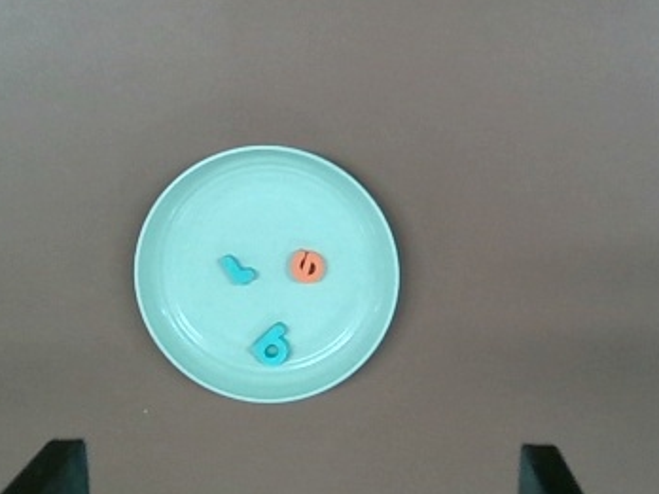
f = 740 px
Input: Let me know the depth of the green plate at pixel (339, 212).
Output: 56.0 centimeters.
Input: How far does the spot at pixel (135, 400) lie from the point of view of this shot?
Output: 60.8 centimeters.
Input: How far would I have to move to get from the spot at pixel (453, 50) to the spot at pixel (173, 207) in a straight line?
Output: 24.1 centimeters.
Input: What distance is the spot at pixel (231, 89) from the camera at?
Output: 55.2 centimeters.
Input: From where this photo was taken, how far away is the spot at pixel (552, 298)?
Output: 57.6 centimeters.
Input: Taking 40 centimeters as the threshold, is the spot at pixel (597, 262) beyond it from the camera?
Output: Yes.
